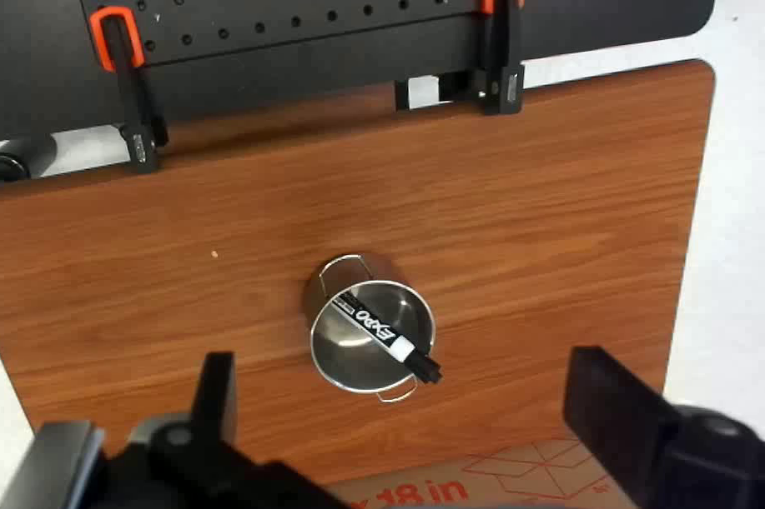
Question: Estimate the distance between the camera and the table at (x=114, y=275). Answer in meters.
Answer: 0.49 meters

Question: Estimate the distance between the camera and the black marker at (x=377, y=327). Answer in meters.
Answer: 0.47 meters

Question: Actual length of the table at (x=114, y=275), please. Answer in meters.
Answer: 0.60 meters

